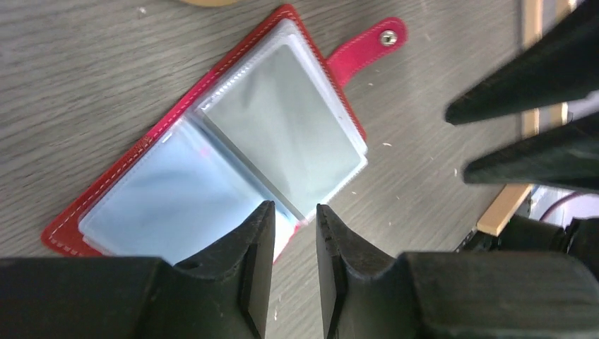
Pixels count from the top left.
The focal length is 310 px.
> In three-dimensional space, how far apart are point 126,185 and point 105,100?
3.6 centimetres
> what is distance of point 68,107 to the camera
11.7 centimetres
> Which is closer: point 126,185, point 309,325?
Point 126,185
> depth of point 105,100
12.4 centimetres
> What's the distance from my viewpoint to point 419,273?
3.3 centimetres
> What's the depth to point 562,145?
10.3 centimetres
> What's the camera depth reading for point 452,235?
34.1 centimetres
> Distance of point 452,235 relative to point 68,107?
35.8 centimetres
